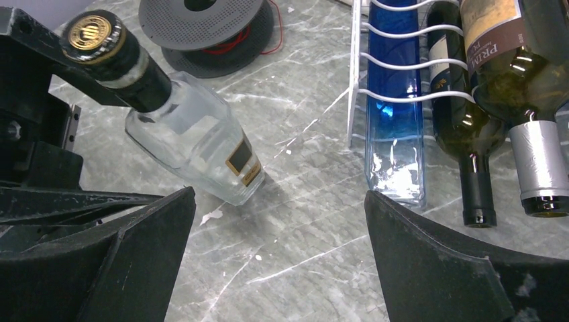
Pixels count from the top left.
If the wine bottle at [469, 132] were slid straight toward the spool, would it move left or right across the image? left
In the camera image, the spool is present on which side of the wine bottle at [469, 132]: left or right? left
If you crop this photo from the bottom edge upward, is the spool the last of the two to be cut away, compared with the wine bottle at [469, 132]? yes
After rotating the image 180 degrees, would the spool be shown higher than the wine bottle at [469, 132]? no
